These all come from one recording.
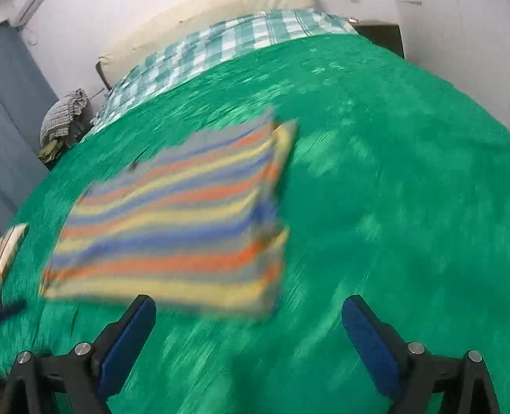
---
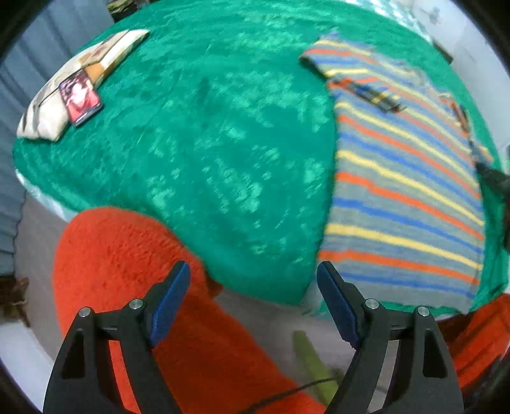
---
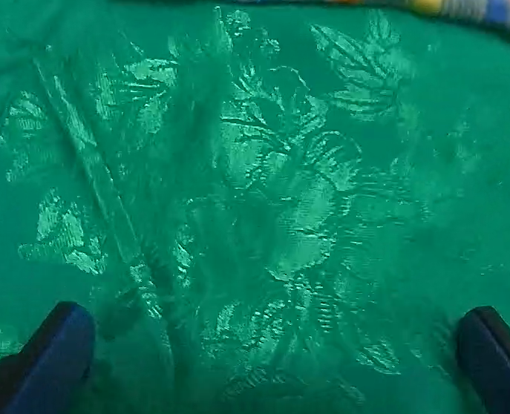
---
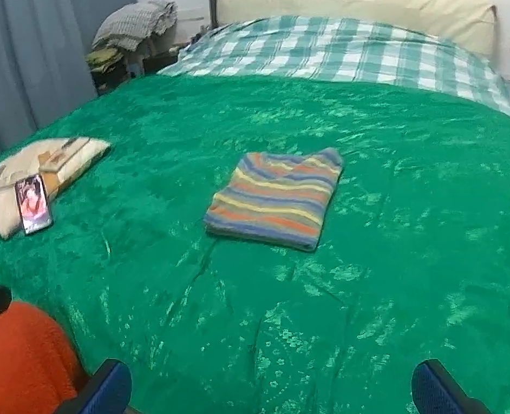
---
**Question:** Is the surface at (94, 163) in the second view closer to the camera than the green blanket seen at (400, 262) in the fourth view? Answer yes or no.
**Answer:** Yes.

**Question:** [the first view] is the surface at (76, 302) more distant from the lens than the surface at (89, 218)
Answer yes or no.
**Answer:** No.

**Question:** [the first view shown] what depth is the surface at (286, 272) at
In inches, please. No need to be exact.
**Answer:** 6 inches.

